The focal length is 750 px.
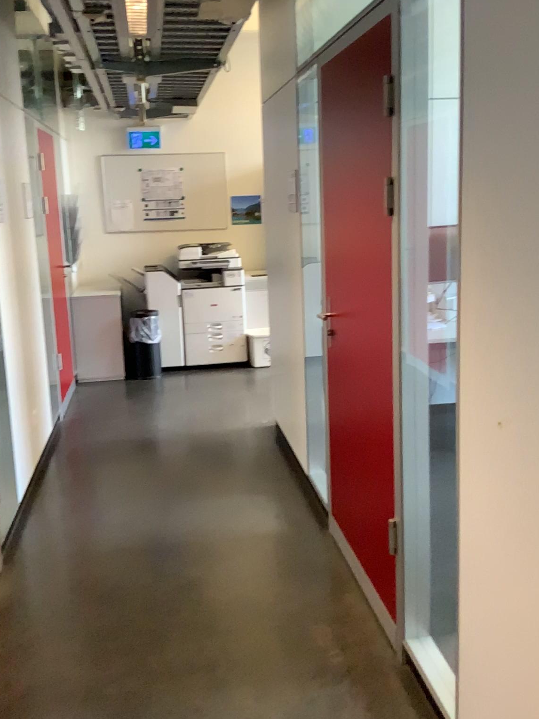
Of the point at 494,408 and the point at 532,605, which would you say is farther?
the point at 494,408

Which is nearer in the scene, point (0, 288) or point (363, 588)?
point (363, 588)

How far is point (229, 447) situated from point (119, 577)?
1651 millimetres

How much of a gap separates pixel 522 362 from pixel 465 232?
15.0 inches

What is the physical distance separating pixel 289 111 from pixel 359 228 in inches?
64.4

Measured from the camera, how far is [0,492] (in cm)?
345

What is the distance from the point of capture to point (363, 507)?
2840 millimetres

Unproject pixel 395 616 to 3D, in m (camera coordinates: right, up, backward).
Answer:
(0.45, -0.91, -2.72)

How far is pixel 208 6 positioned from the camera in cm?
267

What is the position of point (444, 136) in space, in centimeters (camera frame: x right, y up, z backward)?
(53, 68, -224)

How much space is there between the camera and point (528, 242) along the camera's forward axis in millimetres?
1471

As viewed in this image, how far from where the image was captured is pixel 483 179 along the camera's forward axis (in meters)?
1.67

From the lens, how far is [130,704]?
95.6 inches

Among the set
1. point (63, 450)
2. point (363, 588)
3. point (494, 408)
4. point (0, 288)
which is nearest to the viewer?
point (494, 408)

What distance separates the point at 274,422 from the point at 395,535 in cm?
240

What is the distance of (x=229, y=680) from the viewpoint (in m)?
2.54

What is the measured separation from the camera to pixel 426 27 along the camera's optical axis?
2.16 meters

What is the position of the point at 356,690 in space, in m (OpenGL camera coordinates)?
(0.28, -1.06, -2.46)

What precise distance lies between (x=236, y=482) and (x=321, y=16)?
248 cm

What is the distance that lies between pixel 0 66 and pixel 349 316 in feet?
7.95

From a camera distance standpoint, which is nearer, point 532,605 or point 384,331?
point 532,605

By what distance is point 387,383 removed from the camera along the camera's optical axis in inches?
98.9

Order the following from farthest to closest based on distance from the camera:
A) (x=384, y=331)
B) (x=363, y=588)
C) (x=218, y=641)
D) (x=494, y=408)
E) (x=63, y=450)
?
(x=63, y=450) → (x=363, y=588) → (x=218, y=641) → (x=384, y=331) → (x=494, y=408)
